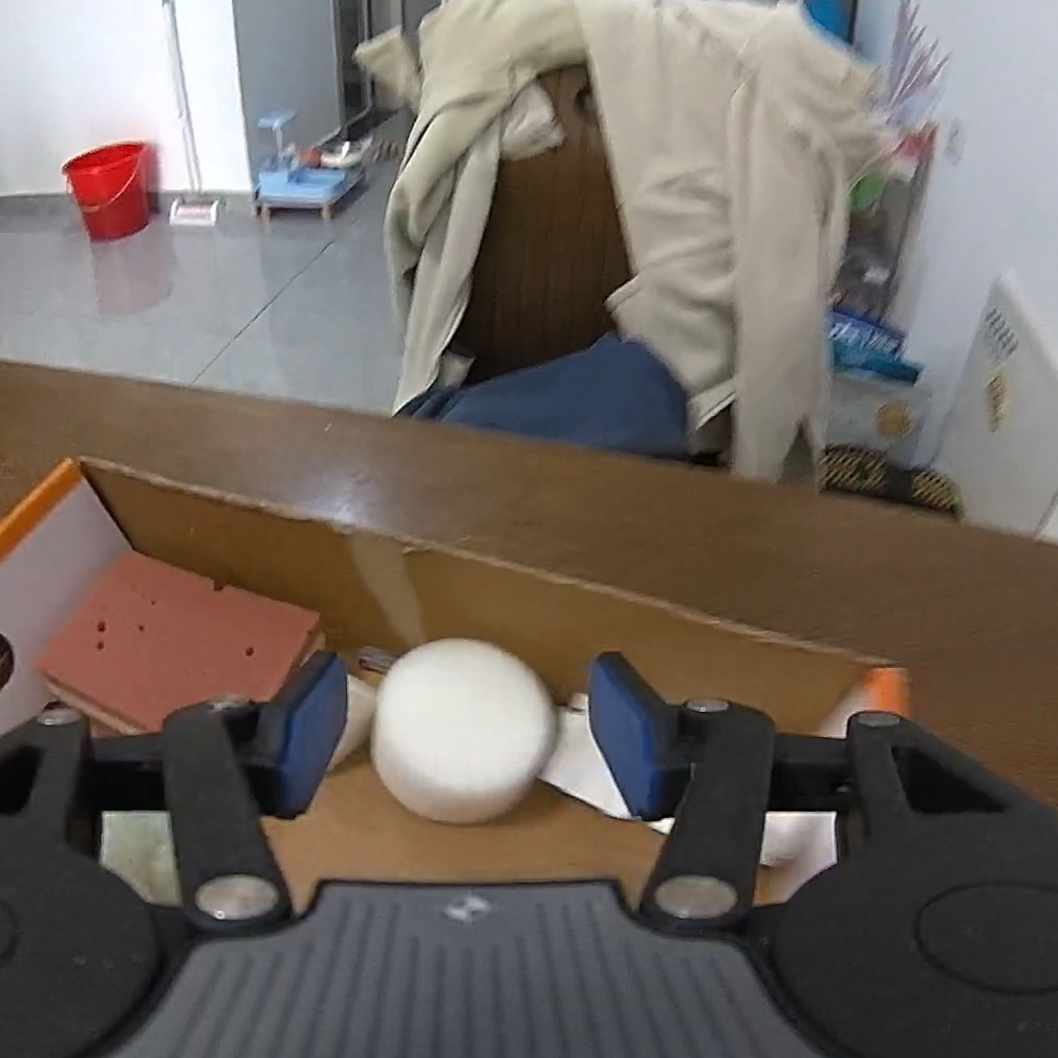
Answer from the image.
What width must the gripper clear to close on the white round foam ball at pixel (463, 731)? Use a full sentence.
The white round foam ball at pixel (463, 731) is approximately 6.0 cm in width.
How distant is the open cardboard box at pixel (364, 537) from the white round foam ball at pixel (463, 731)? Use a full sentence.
The open cardboard box at pixel (364, 537) lies at a distance from the white round foam ball at pixel (463, 731) of about 7.4 cm.
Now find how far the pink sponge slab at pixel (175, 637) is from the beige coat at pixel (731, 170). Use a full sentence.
The beige coat at pixel (731, 170) and the pink sponge slab at pixel (175, 637) sit about 69.2 cm from each other.
